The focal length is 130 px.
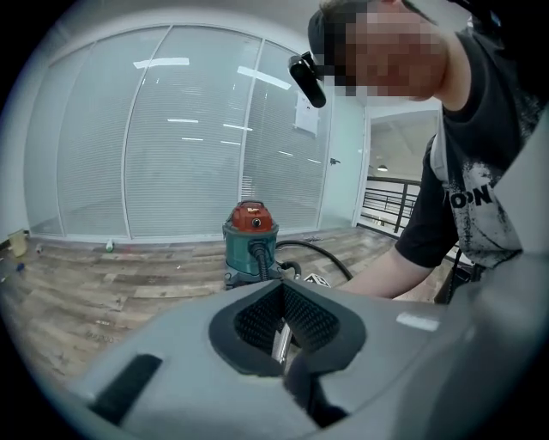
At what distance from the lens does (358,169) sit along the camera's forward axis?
1854mm

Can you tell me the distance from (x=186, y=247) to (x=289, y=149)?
1407mm

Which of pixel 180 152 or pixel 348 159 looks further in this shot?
pixel 348 159

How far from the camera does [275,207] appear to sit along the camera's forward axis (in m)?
1.413

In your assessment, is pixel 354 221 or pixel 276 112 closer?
pixel 276 112

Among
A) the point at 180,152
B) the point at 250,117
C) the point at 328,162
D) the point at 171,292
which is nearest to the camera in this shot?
the point at 171,292

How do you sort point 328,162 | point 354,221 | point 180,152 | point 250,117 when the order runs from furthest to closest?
point 354,221 → point 328,162 → point 250,117 → point 180,152

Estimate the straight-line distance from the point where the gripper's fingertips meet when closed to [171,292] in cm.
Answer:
81.2

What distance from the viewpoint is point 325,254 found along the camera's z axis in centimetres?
125.4

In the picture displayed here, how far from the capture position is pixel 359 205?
2059mm

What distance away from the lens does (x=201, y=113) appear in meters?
0.850

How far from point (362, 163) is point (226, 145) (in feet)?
6.814

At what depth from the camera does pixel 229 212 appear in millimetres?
1218

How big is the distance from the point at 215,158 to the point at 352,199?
6.658 ft

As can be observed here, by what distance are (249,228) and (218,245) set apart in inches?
28.30

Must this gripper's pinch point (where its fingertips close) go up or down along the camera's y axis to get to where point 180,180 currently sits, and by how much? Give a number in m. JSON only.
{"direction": "up", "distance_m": 0.378}

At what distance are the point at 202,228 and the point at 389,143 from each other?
4.649 m

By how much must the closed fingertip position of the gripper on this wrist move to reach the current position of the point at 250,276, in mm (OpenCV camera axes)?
(-153, 258, 541)

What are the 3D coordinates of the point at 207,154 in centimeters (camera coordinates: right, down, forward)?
(-62.2, -56.2, 98.7)

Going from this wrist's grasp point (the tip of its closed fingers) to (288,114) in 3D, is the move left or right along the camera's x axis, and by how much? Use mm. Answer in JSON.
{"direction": "right", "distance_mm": 106}

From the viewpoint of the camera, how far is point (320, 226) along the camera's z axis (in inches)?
69.88

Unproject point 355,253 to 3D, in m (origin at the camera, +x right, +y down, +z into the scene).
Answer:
(0.898, 0.415, 1.342)

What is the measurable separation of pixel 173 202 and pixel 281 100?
1478 mm

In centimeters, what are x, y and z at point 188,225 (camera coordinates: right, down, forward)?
(-84.6, 7.0, 107.8)

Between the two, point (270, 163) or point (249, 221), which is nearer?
point (249, 221)

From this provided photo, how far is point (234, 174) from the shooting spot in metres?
1.140

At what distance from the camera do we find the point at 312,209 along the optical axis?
64.53 inches
